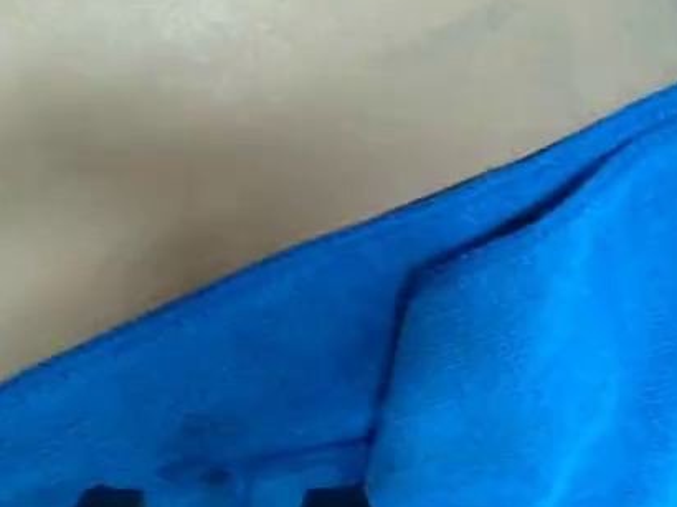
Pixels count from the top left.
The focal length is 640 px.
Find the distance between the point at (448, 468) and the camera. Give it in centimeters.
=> Around 18cm.
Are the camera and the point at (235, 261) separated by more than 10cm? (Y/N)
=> Y
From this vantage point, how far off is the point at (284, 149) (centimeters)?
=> Looks like 17cm.
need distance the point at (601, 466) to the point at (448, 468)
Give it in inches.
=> It comes to 2in.
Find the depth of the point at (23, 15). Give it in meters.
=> The point at (23, 15) sits about 0.15m away.
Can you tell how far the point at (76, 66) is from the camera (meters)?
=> 0.15m from the camera.
